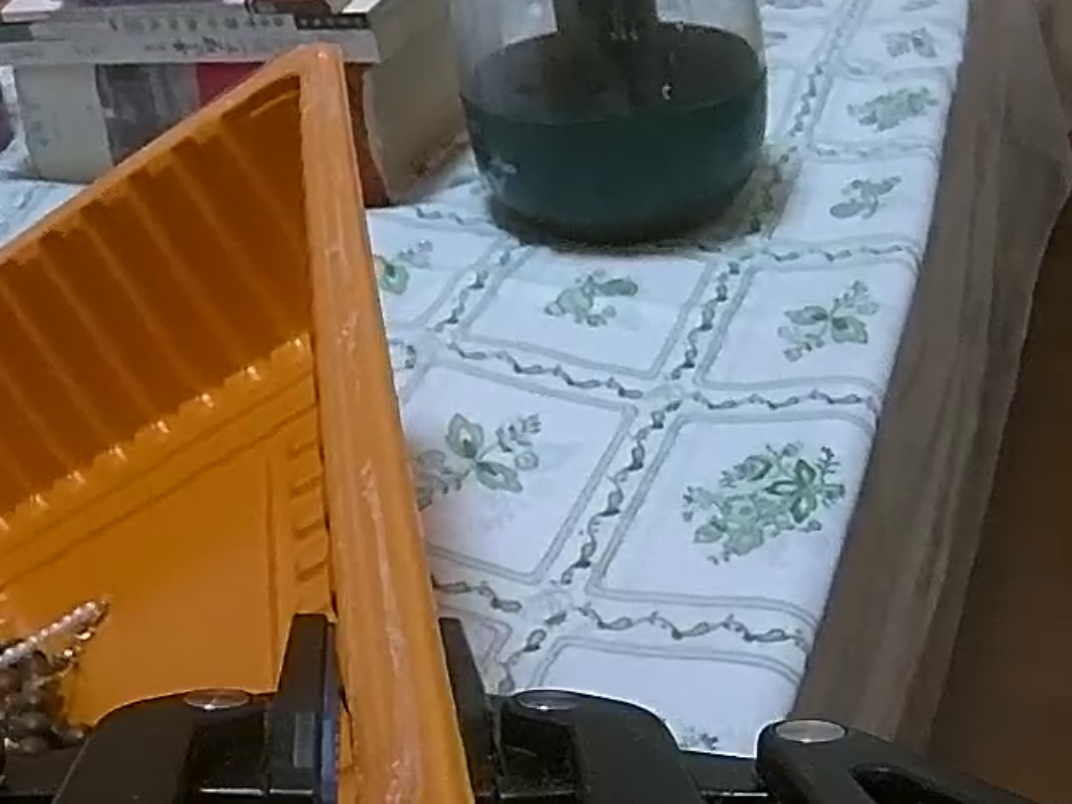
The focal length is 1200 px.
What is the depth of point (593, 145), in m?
0.441
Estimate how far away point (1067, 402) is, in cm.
113.3
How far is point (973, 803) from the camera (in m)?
0.073
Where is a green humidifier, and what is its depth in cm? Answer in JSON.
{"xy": [603, 36], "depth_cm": 42.5}
